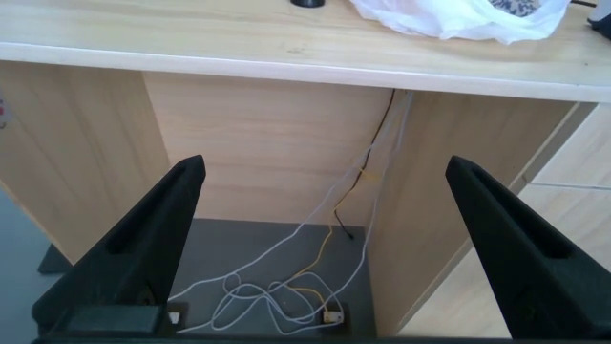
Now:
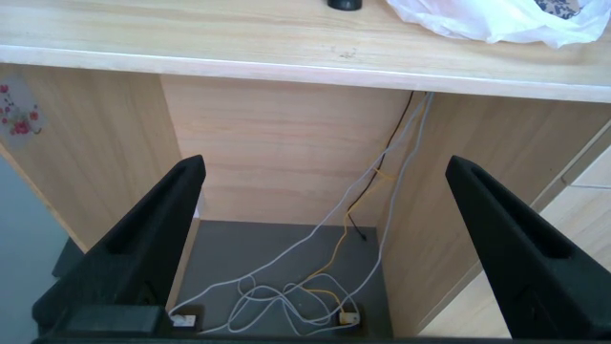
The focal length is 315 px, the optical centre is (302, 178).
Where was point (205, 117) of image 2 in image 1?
[189, 114]
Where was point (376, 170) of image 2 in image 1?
[361, 169]
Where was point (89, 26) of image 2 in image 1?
[44, 20]
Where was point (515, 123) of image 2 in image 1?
[484, 121]
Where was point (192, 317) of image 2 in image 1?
[176, 315]
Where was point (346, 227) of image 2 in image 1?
[330, 226]
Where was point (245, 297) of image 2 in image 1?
[230, 295]
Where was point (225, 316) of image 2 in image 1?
[209, 314]
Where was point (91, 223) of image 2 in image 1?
[65, 218]
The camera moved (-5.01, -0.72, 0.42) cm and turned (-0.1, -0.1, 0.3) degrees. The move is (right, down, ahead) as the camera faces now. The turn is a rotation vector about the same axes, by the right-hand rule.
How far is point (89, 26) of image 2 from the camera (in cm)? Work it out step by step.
Same point in image 1: (44, 20)
Lens distortion: small
Without the rotation = (44, 20) rotated by (0.1, 0.1, -0.3) degrees = (44, 21)
Shift in x = 44 - 89 = -45 px
Pixels from centre = 44 - 302 = -258 px
Depth = (focal length * move right - pixels from centre * move ahead) / shift = (315 * (-5.01) - (-258) * 0.42) / (-45) = (-1578.15 - (-108.36)) / (-45) = -1469.79 / (-45) = 32.7 cm
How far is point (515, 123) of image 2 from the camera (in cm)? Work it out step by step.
Same point in image 1: (484, 121)
Lens distortion: small
Without the rotation = (484, 121) rotated by (0.1, 0.1, -0.3) degrees = (484, 119)
Shift in x = 484 - 515 = -31 px
Pixels from centre = 484 - 302 = 182 px
Depth = (focal length * move right - pixels from centre * move ahead) / shift = (315 * (-5.01) - 182 * 0.42) / (-31) = (-1578.15 - 76.44) / (-31) = -1654.59 / (-31) = 53.4 cm
